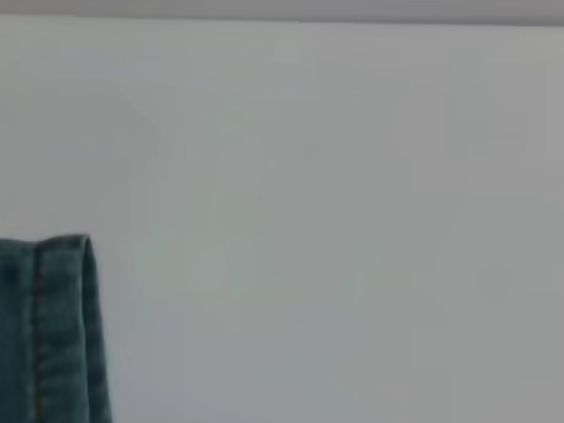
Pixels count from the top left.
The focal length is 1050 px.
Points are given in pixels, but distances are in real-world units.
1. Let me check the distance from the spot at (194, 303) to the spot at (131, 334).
Straight line: 25 millimetres.
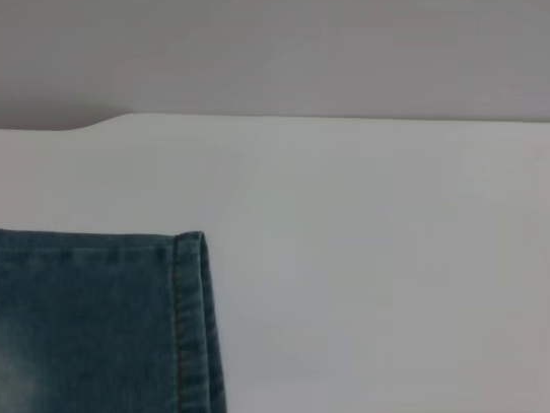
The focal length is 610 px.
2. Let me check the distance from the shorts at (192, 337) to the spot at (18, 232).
Straight line: 132 millimetres.
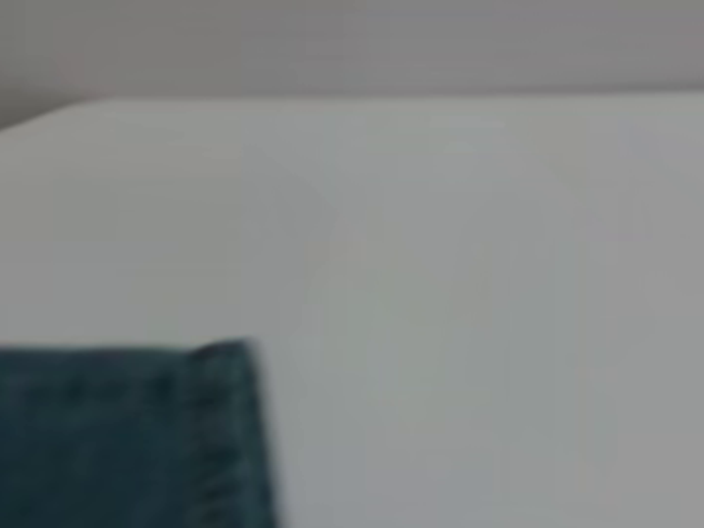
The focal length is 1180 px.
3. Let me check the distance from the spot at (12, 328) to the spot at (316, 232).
Straight line: 107 millimetres.
